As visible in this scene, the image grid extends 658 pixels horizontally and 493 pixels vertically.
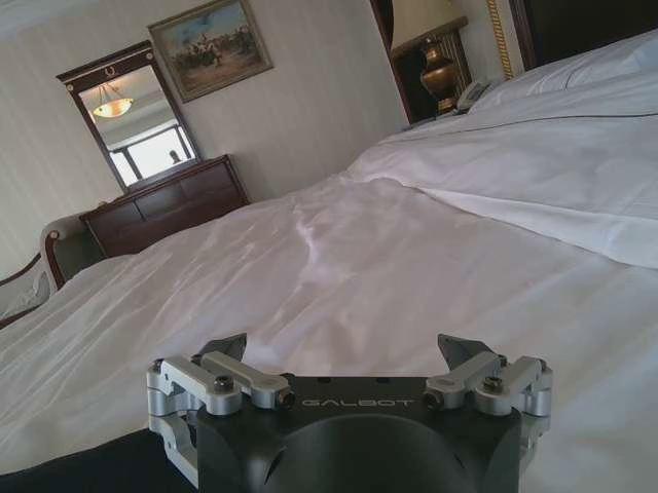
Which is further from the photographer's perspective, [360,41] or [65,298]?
[360,41]

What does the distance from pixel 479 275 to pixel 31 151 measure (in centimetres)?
377.8

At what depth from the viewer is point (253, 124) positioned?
337.7cm

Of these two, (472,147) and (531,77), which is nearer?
(472,147)

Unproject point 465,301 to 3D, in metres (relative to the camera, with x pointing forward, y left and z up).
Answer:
(0.349, -0.122, -0.044)

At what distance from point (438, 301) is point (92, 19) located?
3.695 meters

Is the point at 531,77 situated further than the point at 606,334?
Yes

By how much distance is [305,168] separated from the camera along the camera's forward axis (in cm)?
352.9

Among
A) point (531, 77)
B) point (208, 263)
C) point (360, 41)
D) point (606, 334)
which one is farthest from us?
point (360, 41)

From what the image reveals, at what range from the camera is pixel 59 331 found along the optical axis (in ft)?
2.587

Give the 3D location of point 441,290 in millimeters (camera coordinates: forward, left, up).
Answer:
(379, -110, -37)

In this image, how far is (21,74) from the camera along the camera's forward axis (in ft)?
9.889

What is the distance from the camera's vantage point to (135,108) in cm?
317.0

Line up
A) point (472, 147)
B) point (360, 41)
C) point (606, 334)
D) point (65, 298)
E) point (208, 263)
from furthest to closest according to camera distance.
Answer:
point (360, 41) → point (65, 298) → point (208, 263) → point (472, 147) → point (606, 334)

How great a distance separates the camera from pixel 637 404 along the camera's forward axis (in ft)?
0.706

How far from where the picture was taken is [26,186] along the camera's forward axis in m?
3.189

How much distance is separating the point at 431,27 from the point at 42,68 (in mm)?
2863

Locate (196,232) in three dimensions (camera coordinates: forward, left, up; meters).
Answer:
(1.401, 0.442, 0.063)

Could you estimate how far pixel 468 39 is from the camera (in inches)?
88.67

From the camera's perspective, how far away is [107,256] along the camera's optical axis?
2.958 meters

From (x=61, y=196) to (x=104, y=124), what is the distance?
69.4 cm

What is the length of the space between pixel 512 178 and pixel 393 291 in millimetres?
228

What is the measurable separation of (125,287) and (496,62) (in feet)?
6.864
